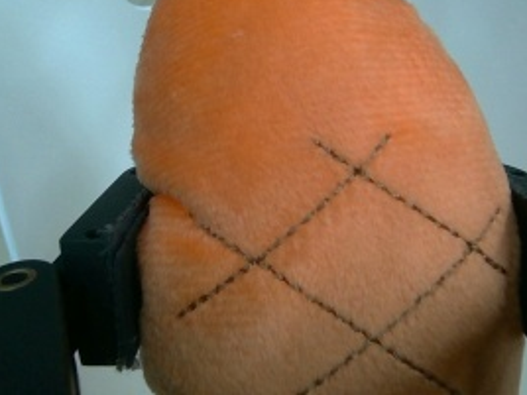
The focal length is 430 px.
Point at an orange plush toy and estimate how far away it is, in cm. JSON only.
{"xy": [309, 179], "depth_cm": 6.0}
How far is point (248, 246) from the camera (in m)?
0.060
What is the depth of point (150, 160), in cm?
6.9
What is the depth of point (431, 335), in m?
0.064
